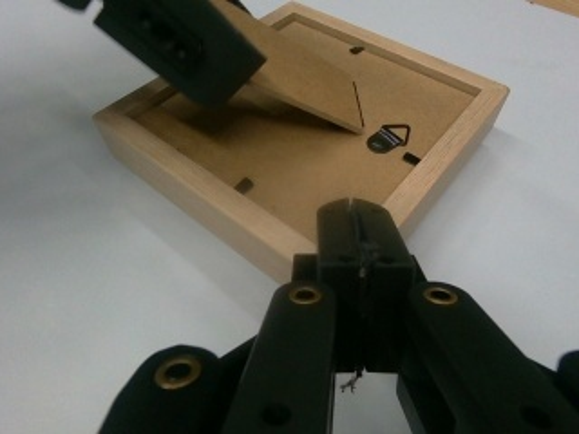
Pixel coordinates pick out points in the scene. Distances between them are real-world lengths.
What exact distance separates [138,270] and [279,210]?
0.061m

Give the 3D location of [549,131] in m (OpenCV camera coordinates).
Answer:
(0.127, -0.042, 0.185)

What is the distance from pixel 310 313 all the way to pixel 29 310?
4.80 inches

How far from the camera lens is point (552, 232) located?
5.91 inches

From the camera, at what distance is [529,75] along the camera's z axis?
0.212 m

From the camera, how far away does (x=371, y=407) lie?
0.371ft

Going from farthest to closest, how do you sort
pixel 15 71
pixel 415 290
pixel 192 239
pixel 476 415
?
pixel 15 71
pixel 192 239
pixel 415 290
pixel 476 415

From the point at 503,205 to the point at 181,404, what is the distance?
0.152 m

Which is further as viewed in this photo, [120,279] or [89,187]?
[89,187]

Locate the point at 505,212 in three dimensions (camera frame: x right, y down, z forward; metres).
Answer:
(0.089, -0.002, 0.157)

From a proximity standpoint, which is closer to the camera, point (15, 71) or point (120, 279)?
point (120, 279)

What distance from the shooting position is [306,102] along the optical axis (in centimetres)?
13.6

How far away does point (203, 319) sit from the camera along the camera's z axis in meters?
0.136

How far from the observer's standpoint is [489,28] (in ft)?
0.798

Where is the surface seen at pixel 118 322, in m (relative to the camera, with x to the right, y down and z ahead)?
(-0.058, 0.036, 0.137)

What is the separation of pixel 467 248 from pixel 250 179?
0.086 metres

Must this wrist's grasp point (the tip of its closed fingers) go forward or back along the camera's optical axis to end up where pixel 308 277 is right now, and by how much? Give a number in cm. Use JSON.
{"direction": "back", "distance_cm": 3.0}

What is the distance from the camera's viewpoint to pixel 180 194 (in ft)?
0.483

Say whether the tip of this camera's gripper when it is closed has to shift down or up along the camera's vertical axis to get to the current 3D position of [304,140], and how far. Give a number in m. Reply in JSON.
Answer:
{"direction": "up", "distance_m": 0.036}

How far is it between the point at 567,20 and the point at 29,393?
0.340m

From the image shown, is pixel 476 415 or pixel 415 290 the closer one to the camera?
pixel 476 415

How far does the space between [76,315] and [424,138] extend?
0.459 feet

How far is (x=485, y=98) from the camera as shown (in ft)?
0.504

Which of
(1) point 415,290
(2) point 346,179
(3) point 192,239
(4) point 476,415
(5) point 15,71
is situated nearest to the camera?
(4) point 476,415

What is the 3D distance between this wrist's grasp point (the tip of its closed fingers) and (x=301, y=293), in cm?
4.3

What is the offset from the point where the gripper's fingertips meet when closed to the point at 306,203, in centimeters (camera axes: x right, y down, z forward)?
(-0.9, -1.1, 1.2)

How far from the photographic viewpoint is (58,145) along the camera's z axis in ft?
0.631
